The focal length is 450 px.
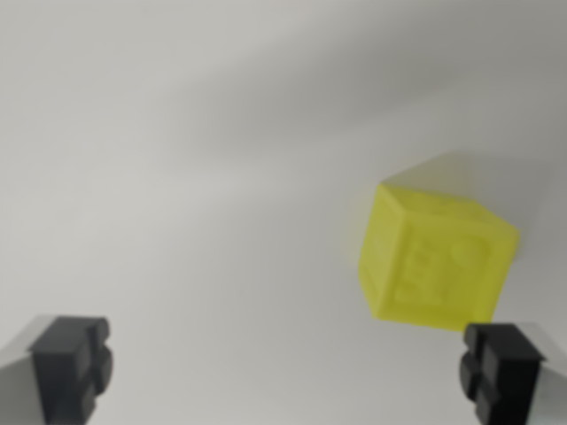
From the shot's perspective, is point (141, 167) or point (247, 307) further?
point (247, 307)

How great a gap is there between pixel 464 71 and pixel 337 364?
7.25 inches

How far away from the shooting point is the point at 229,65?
9.13 inches

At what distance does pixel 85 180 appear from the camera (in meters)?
0.247

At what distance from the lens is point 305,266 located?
26.2cm

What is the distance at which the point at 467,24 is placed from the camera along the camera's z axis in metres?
0.228

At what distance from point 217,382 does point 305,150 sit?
155 mm

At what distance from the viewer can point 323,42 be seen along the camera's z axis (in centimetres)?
22.9

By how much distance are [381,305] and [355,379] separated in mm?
95

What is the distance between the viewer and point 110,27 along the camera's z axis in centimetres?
22.7

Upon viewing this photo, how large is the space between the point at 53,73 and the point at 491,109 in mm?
228

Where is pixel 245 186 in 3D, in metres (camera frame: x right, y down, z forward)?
(-0.025, -0.015, 0.249)

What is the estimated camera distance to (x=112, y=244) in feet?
0.844

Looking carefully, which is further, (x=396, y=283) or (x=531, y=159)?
(x=531, y=159)

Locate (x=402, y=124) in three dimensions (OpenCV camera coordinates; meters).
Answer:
(0.060, -0.048, 0.240)

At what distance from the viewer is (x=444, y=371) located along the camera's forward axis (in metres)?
0.281

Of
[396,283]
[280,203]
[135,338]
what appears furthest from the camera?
[135,338]

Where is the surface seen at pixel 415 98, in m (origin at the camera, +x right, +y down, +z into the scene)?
(0.066, -0.061, 0.237)

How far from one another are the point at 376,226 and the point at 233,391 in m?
0.143

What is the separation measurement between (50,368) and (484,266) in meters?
0.177

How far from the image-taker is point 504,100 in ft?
0.779

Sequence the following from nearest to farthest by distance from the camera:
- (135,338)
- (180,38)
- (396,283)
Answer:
(396,283)
(180,38)
(135,338)

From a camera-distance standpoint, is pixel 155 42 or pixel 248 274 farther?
pixel 248 274
